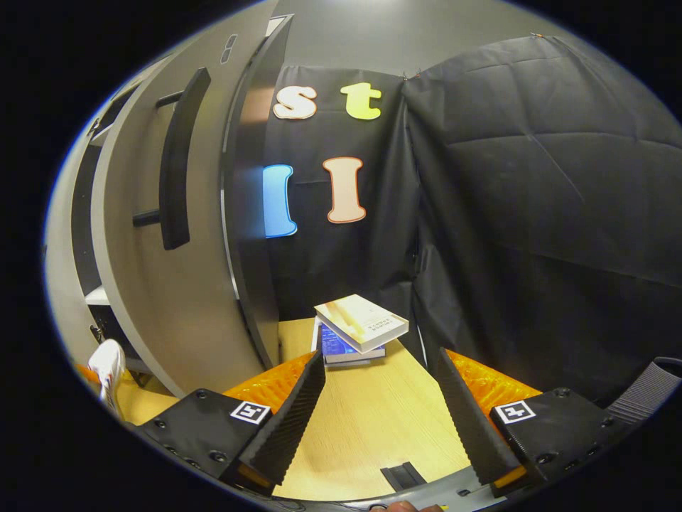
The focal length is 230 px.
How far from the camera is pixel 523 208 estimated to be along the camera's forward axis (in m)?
0.42

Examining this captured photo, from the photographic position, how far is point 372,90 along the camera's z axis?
0.78 metres

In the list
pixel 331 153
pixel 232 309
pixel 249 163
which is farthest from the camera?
pixel 331 153

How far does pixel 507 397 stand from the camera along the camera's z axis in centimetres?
6.0

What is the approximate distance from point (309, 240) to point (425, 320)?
0.60 metres

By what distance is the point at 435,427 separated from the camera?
314 mm

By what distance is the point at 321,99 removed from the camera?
2.445ft

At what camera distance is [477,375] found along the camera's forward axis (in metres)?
0.09

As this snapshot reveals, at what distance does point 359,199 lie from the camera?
85.5 centimetres

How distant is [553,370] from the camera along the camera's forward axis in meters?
0.34

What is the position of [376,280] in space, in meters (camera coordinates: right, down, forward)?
(0.150, 0.118, 0.939)

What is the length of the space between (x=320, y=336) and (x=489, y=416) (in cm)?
62.5

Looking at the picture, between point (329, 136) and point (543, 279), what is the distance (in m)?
0.91

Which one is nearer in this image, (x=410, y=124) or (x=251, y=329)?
(x=251, y=329)

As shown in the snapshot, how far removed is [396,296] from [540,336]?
0.62 meters

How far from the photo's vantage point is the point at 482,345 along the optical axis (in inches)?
24.51

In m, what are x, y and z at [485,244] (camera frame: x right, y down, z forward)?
(0.432, -0.041, 0.580)

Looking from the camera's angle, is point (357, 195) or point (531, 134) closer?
point (531, 134)

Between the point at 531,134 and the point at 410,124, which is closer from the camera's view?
the point at 531,134

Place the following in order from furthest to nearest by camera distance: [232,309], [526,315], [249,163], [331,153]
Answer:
[331,153]
[526,315]
[249,163]
[232,309]

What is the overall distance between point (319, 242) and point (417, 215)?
1.344 feet

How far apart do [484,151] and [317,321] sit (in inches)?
31.56

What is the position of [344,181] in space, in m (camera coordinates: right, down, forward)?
(0.004, -0.322, 0.827)
